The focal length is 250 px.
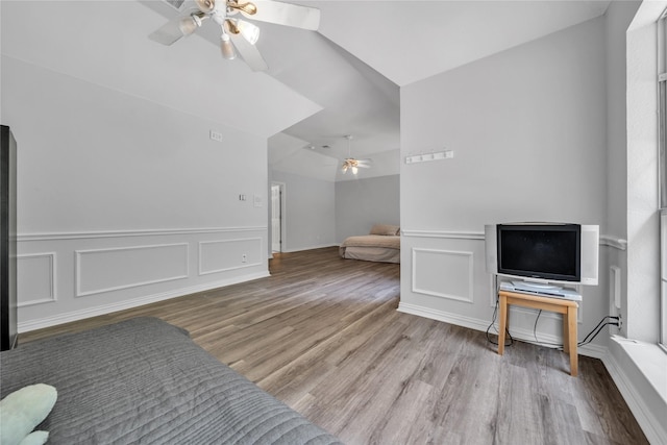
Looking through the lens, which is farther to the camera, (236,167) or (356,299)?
(236,167)

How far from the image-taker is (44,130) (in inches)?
92.4

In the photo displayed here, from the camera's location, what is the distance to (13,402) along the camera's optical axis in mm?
504

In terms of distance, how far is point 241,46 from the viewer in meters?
1.83

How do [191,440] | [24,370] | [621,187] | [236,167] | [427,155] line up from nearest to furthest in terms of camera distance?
[191,440] → [24,370] → [621,187] → [427,155] → [236,167]

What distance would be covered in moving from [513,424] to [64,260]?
382 cm

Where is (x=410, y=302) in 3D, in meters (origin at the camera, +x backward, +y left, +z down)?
(-2.73, -0.84, 0.88)

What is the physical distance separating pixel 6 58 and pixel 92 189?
1.20m

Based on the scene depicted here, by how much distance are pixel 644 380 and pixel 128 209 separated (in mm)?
4354

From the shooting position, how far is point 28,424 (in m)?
0.49

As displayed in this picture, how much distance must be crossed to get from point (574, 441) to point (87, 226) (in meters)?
4.08

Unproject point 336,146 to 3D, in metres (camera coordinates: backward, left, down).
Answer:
(-6.62, -0.07, -2.03)

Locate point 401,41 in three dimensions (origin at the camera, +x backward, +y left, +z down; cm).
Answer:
(-218, -60, -159)

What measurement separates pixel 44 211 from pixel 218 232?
1760mm

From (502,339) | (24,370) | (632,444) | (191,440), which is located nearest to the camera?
(191,440)

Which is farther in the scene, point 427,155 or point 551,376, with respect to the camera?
point 427,155

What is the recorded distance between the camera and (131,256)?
9.55 feet

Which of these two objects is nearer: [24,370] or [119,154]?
[24,370]

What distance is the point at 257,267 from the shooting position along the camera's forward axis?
14.3 feet

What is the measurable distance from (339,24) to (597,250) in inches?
99.7

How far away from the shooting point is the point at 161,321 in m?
1.18

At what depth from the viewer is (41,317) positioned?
2.30 m

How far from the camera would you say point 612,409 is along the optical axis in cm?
133
